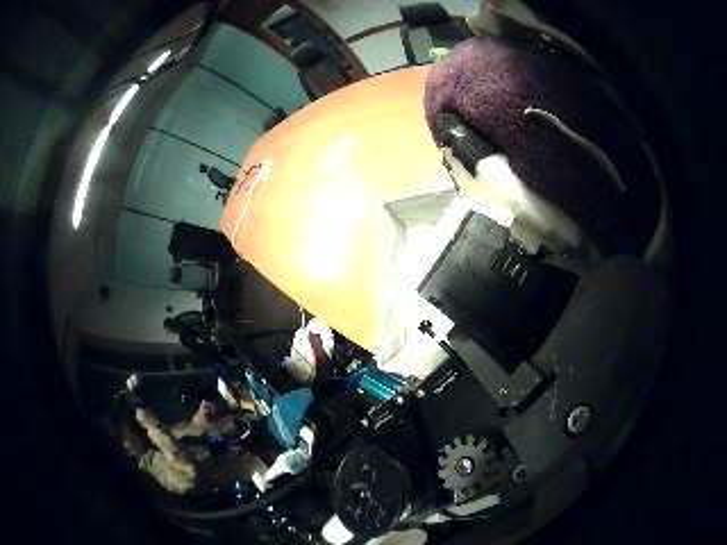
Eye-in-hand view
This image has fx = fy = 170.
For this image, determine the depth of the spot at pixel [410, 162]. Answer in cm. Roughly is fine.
Approximately 51 cm.

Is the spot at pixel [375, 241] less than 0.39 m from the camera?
no

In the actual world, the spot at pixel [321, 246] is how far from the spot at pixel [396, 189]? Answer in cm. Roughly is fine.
Roughly 35 cm.

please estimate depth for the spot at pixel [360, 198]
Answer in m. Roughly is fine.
0.60 m.

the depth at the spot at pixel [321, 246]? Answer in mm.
It's roughly 658 mm from the lens.

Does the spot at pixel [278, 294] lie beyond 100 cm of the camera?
yes

